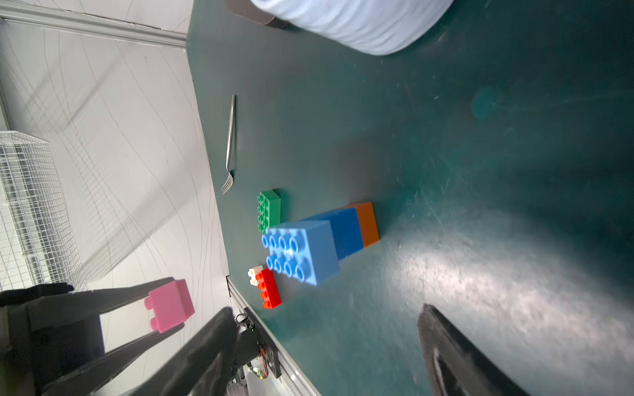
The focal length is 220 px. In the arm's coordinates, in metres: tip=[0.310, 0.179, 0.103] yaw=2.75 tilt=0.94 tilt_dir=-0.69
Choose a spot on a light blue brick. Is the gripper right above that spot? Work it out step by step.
Light blue brick: pixel (300, 242)
Spot straight below the gripper: (433, 255)
Error right in the image ≈ -0.040 m
Error up in the image ≈ 0.015 m
Image right, in the arm's axes = (cos(yaw), sin(yaw)) = (cos(2.75), sin(2.75)) = (-0.924, 0.382)
Image up, in the arm's axes = (-sin(yaw), cos(yaw)) = (-0.382, -0.924)
Move = error right × image right + error up × image up = -0.040 × (-0.924, 0.382) + 0.015 × (-0.382, -0.924) = (0.031, -0.029) m
New position = tip + move = (0.310, 0.179) + (0.031, -0.029) = (0.341, 0.150) m
Length of the move = √(0.031² + (-0.029)²) = 0.042 m
Lined up (within 0.02 m)? 0.042 ≥ 0.02, so no
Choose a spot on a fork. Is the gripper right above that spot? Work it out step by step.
Fork: pixel (232, 121)
Spot straight below the gripper: (433, 255)
Error right in the image ≈ -0.410 m
Error up in the image ≈ 0.103 m
Image right, in the arm's axes = (cos(yaw), sin(yaw)) = (cos(2.75), sin(2.75)) = (-0.924, 0.382)
Image up, in the arm's axes = (-sin(yaw), cos(yaw)) = (-0.382, -0.924)
Move = error right × image right + error up × image up = -0.410 × (-0.924, 0.382) + 0.103 × (-0.382, -0.924) = (0.339, -0.252) m
New position = tip + move = (0.310, 0.179) + (0.339, -0.252) = (0.649, -0.073) m
Length of the move = √(0.339² + (-0.252)²) = 0.422 m
Lined up (within 0.02 m)? 0.422 ≥ 0.02, so no
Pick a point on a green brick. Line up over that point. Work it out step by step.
Green brick: pixel (269, 201)
Spot straight below the gripper: (433, 255)
Error right in the image ≈ -0.227 m
Error up in the image ≈ -0.011 m, after correcting for the viewing angle (in raw pixels, the point is above the landing spot)
Image right, in the arm's axes = (cos(yaw), sin(yaw)) = (cos(2.75), sin(2.75)) = (-0.924, 0.382)
Image up, in the arm's axes = (-sin(yaw), cos(yaw)) = (-0.382, -0.924)
Move = error right × image right + error up × image up = -0.227 × (-0.924, 0.382) + (-0.011) × (-0.382, -0.924) = (0.214, -0.077) m
New position = tip + move = (0.310, 0.179) + (0.214, -0.077) = (0.524, 0.102) m
Length of the move = √(0.214² + (-0.077)²) = 0.227 m
Lined up before moving (within 0.02 m)? 0.227 ≥ 0.02, so no
